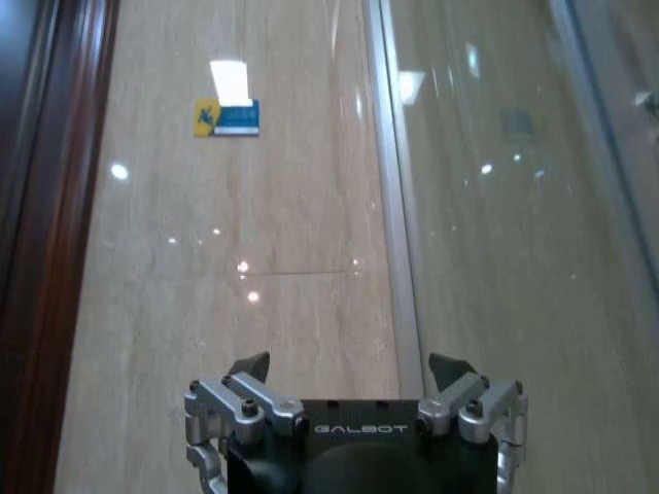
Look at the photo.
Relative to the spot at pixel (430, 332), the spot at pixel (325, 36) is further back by 18 cm.
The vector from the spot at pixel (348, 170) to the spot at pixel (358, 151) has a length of 4 cm.
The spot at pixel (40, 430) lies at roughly 46 cm from the camera.
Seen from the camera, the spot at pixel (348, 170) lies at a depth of 65 cm.
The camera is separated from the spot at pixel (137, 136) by 61 cm.
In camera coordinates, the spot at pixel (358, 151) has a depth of 66 cm.
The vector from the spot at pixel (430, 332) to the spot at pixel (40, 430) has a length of 58 cm.
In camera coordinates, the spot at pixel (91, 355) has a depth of 51 cm.
